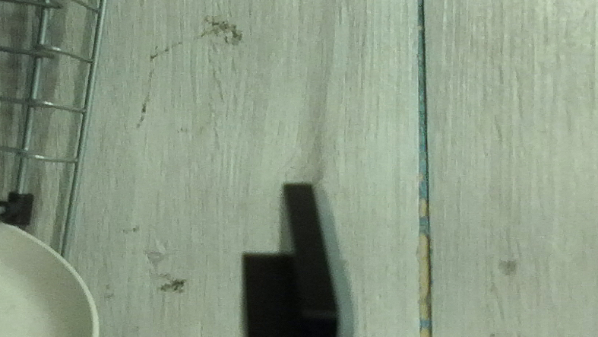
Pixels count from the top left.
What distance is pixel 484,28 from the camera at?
0.430 m.
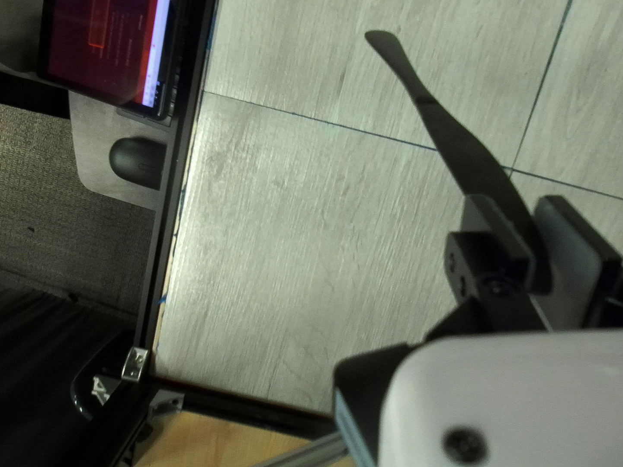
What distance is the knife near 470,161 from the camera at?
0.176 m.
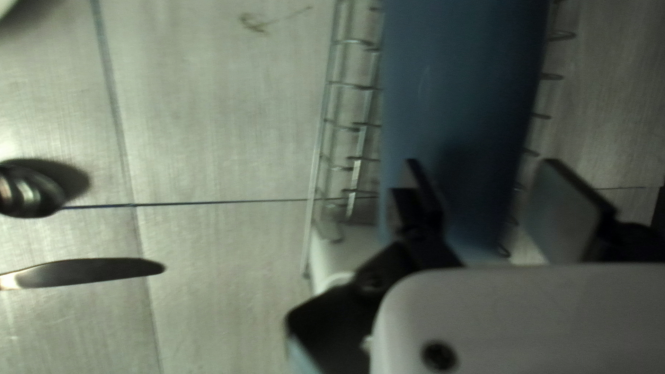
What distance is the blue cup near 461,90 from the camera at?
0.146 m.
